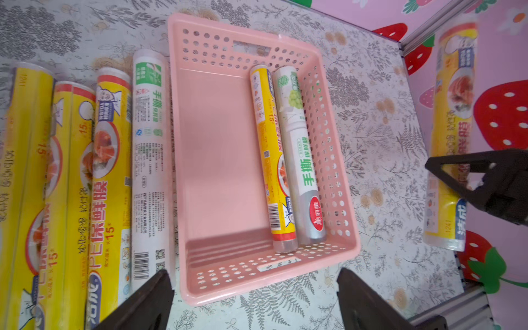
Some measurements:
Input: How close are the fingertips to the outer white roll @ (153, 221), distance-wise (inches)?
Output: 7.1 in.
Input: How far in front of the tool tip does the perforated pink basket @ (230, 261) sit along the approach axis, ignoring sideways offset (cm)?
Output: 12.9 cm.
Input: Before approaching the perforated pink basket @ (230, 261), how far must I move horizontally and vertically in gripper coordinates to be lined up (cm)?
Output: Left: 4.3 cm / down: 15.5 cm.
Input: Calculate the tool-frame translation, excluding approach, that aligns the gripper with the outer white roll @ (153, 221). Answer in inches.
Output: Left: 5.0 in / down: 2.5 in.
